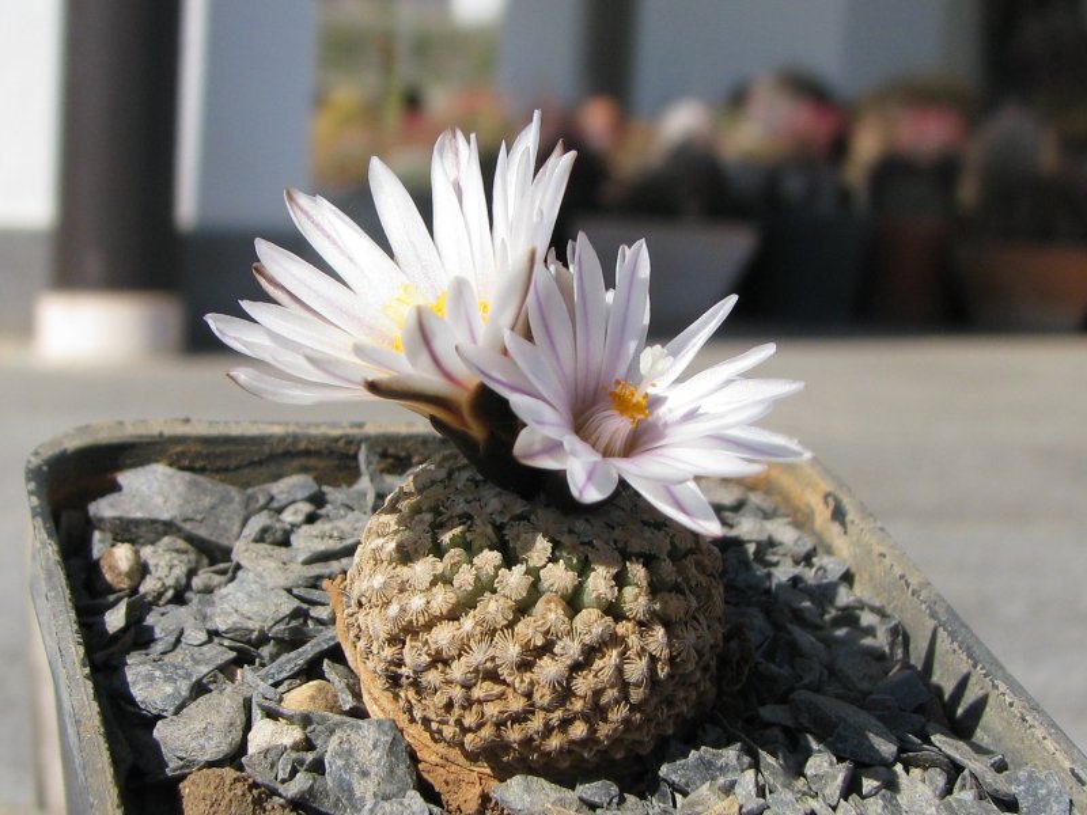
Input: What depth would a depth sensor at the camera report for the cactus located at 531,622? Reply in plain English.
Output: Looking through the camera, the cactus located at 531,622 is about 14.6 cm away.
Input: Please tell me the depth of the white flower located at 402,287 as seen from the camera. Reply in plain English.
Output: From the viewpoint of this photo, the white flower located at 402,287 is 15.4 cm away.
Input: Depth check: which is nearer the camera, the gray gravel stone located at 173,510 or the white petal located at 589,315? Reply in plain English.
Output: In this photo, of the gray gravel stone located at 173,510 and the white petal located at 589,315, the one closer to the camera is the white petal.
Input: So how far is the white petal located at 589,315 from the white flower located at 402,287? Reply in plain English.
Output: Measured in 3D, the distance from the white petal located at 589,315 to the white flower located at 402,287 is 1.4 cm.
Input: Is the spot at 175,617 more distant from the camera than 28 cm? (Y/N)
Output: N
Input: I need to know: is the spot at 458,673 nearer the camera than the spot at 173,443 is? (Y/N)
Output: Y
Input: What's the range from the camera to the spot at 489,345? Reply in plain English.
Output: The spot at 489,345 lies at roughly 14.2 cm from the camera.
